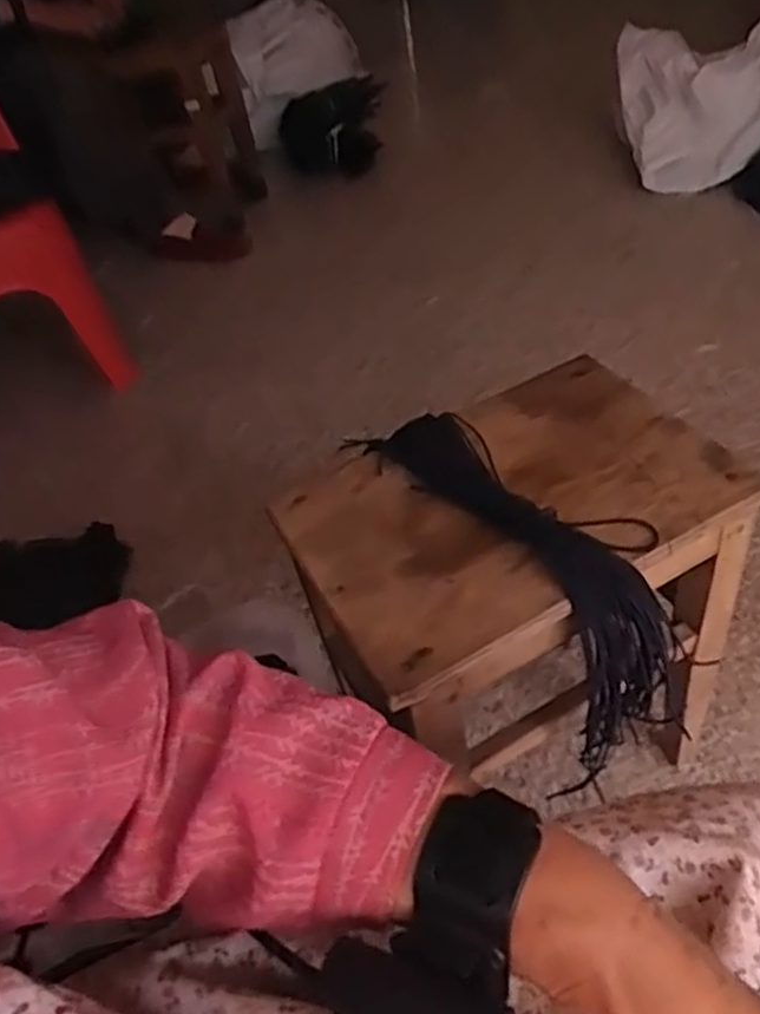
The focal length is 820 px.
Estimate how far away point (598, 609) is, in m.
0.600
